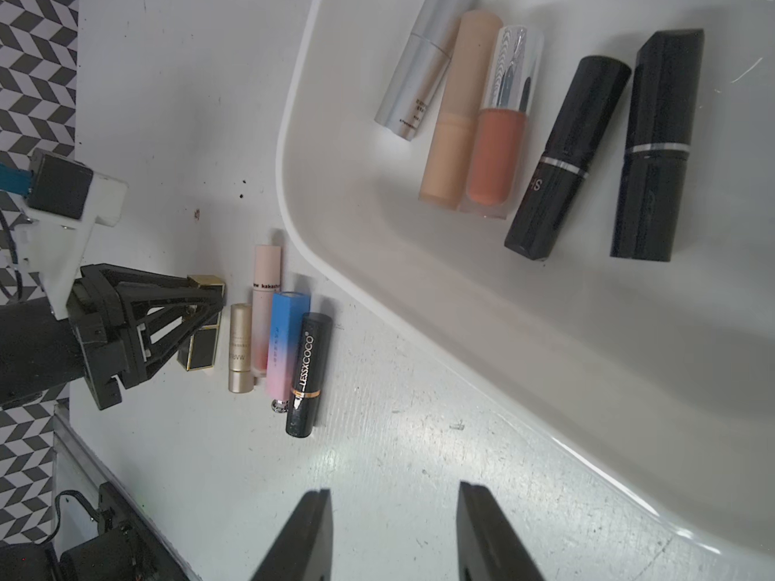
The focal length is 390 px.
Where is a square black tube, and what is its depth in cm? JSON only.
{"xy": [655, 147], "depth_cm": 13.6}
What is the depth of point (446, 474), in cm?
21.2
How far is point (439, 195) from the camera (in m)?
0.190
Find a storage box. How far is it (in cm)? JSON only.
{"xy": [568, 339], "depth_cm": 17.3}
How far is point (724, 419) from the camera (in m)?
0.141
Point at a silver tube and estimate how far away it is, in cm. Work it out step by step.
Position in the image: (432, 43)
Edge pixels: (408, 37), (451, 55)
Apparent size = √((451 − 408)² + (55 − 37)²) = 47 px
Real size ≈ 2.3 cm
Distance from the camera = focal length × real size ÷ apparent size = 390 × 2.3 ÷ 47 = 19.1 cm
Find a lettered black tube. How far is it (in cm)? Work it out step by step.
Position in the image: (307, 376)
Edge pixels: (297, 438), (320, 313)
Apparent size = √((320 − 297)² + (438 − 313)²) = 127 px
Real size ≈ 8.0 cm
Distance from the camera = focal length × real size ÷ apparent size = 390 × 8.0 ÷ 127 = 24.6 cm
